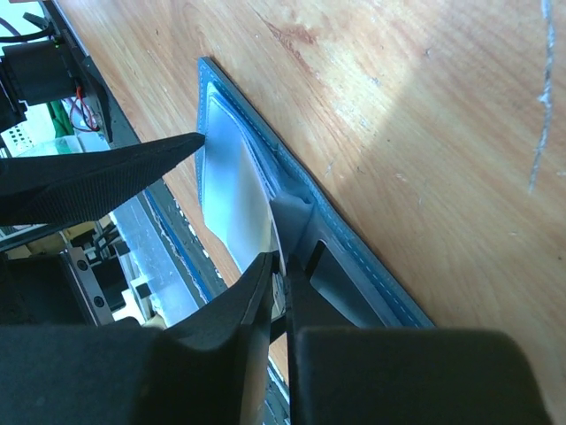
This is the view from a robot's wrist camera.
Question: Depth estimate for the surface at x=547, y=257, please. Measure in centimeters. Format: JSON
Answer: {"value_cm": 7.1}

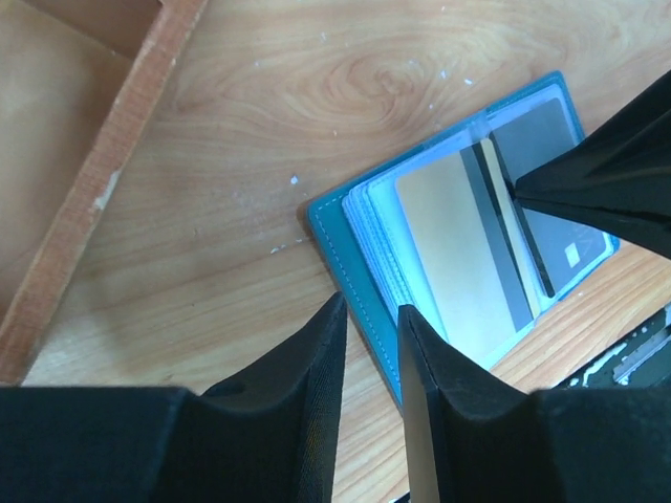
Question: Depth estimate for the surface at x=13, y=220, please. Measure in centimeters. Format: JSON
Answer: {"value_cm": 12.4}

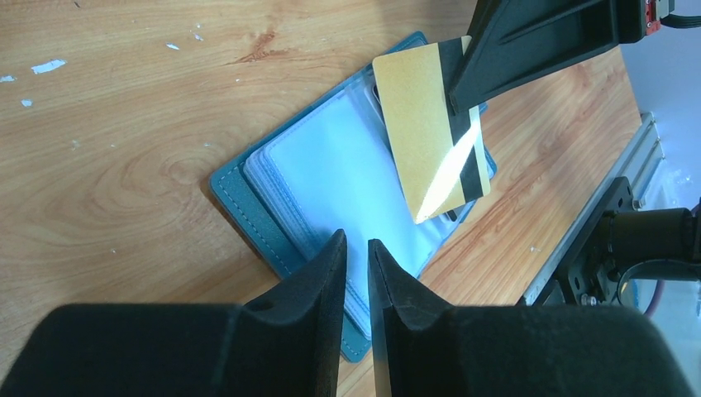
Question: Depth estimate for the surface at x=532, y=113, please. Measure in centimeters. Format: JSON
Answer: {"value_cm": 29.5}

